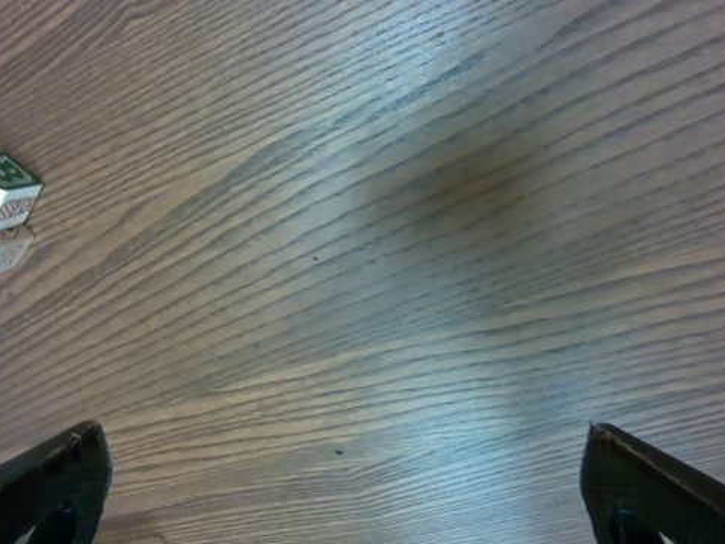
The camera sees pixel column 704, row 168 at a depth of 219 mm.
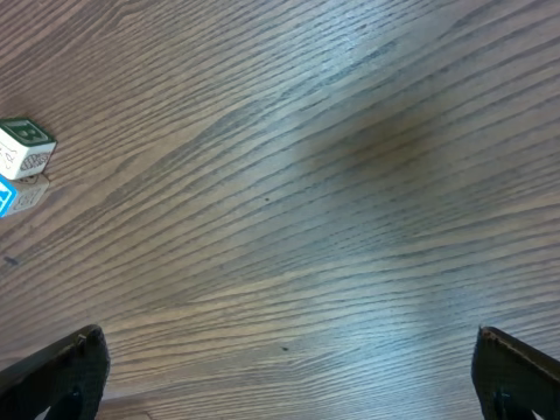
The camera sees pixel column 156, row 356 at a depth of 328 mm.
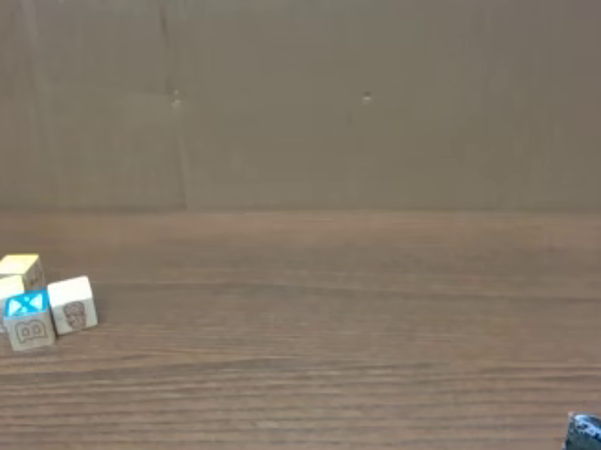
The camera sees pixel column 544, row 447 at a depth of 333 mm.
